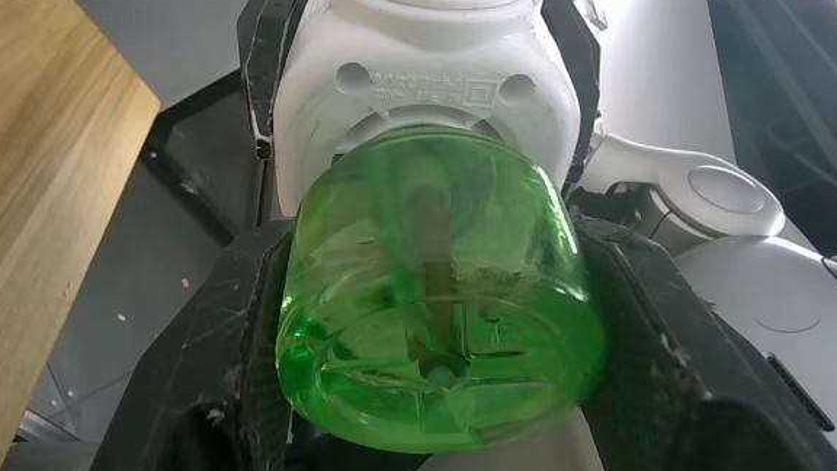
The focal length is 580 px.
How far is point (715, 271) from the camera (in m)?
0.243
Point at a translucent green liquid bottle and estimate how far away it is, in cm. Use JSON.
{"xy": [442, 326], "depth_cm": 6.8}
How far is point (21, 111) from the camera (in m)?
0.371
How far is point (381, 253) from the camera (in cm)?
6.9
